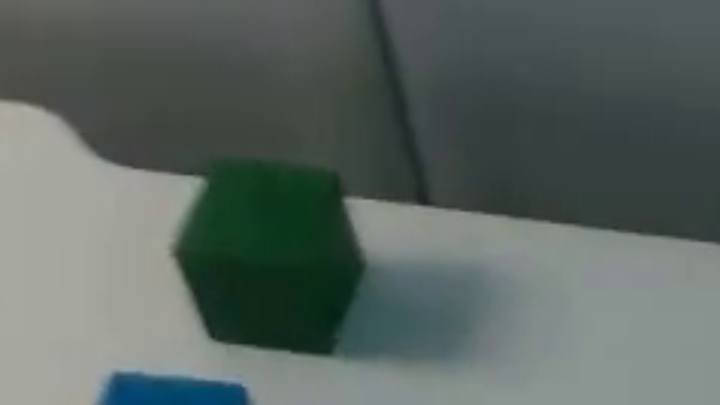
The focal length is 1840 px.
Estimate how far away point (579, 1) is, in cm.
71.2
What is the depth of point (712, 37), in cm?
70.5
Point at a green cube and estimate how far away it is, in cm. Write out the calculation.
Location: (264, 249)
Opposite edges: (176, 244), (360, 266)
Apparent span = √((360 - 176)² + (266 - 244)²) = 185 px
Real span ≈ 7.0 cm
Depth = focal length × real span / apparent span = 1840 × 7.0 / 185 = 69.6 cm
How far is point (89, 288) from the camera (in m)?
0.73
